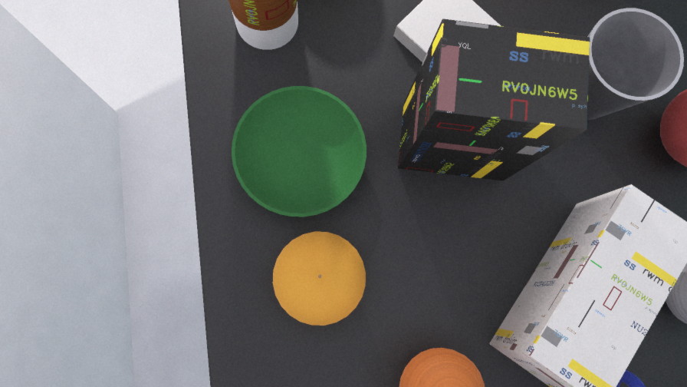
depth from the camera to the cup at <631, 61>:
518 millimetres.
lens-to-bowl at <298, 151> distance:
524 millimetres.
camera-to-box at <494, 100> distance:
368 millimetres.
